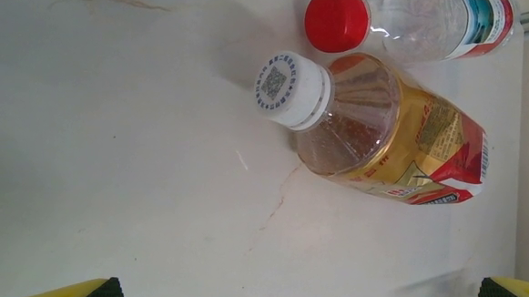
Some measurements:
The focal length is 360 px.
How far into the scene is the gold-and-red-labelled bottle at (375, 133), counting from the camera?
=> Approximately 162 mm.
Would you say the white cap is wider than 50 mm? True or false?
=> False.
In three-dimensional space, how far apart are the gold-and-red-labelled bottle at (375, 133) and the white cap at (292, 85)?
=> Roughly 46 mm.
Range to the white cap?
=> About 141 mm.
